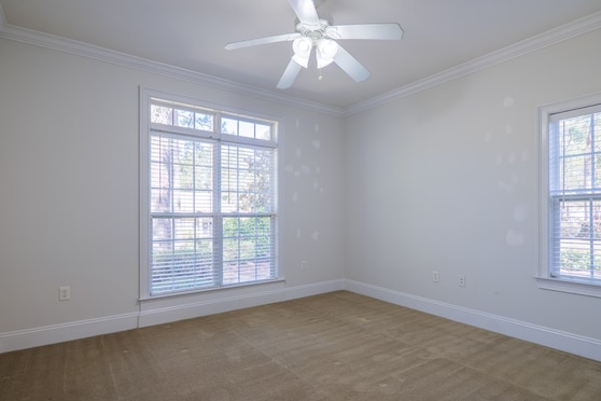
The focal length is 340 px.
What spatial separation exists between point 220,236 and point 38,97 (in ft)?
6.88

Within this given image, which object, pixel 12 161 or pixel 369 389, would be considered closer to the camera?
pixel 369 389

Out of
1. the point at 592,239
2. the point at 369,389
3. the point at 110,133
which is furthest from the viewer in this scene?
the point at 110,133

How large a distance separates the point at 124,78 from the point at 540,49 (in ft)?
12.7

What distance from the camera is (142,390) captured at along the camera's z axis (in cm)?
217

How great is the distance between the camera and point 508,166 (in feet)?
10.4

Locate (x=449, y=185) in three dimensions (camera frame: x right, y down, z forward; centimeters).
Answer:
(163, -16, 368)

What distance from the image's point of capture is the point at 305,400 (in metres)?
2.06

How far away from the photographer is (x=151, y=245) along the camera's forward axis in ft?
11.3

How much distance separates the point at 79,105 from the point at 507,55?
13.1 ft

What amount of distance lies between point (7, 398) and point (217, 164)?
102 inches

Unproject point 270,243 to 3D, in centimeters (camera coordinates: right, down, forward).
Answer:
(-38, 55, 435)

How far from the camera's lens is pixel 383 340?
9.91ft

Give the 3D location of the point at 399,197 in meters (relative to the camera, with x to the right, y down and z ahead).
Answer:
(1.24, -0.03, 4.24)

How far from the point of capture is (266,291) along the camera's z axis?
167 inches

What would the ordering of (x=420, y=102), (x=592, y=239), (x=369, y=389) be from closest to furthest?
1. (x=369, y=389)
2. (x=592, y=239)
3. (x=420, y=102)

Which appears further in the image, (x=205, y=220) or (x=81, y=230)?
(x=205, y=220)

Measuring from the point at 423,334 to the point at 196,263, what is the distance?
246 centimetres

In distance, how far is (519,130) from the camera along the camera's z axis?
310 centimetres

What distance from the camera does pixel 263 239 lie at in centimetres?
429

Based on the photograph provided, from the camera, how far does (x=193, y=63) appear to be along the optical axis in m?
3.48

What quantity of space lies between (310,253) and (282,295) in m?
0.71

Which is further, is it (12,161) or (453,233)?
(453,233)
